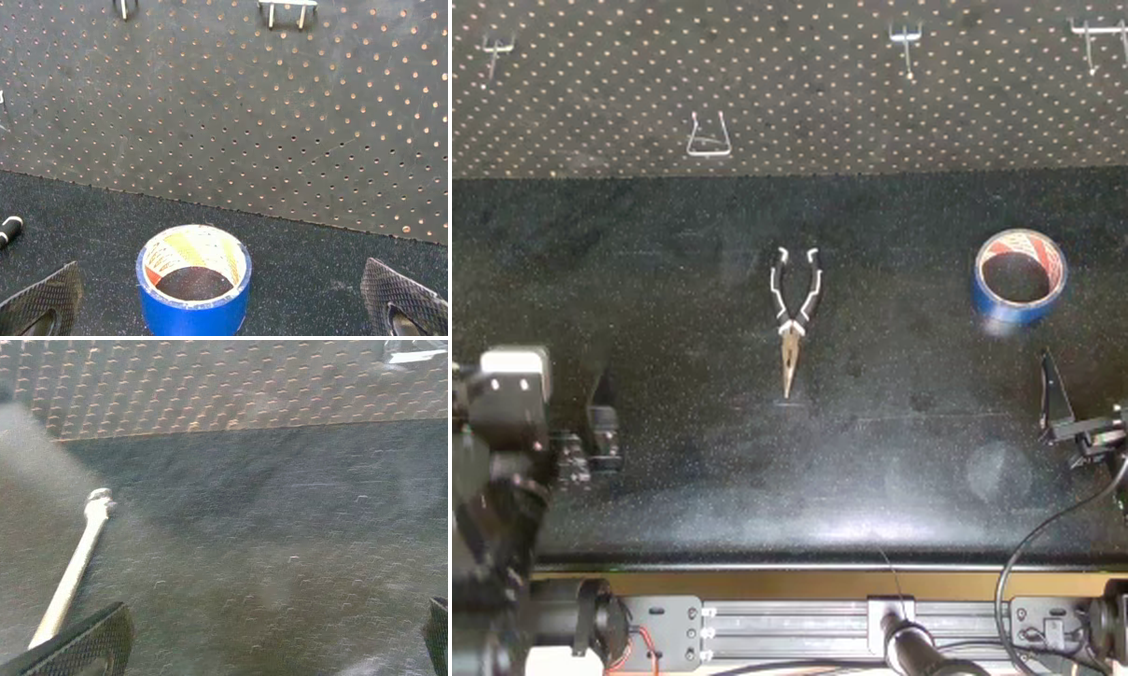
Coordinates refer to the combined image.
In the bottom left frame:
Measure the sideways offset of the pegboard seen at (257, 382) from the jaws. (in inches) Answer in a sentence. In the left-right direction, the pegboard seen at (257, 382) is displaced from the claw by 1.3 in to the left.
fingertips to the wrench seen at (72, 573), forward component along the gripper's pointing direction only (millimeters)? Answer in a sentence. The remaining forward travel before the fingers are even with the wrench seen at (72, 573) is 160 mm.
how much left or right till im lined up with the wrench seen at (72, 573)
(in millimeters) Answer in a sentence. Relative to the jaws, the side-to-side position of the wrench seen at (72, 573) is 213 mm to the left.
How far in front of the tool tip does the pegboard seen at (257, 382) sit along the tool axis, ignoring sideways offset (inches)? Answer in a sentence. To be level with the pegboard seen at (257, 382), the gripper must still advance 11.8 in.
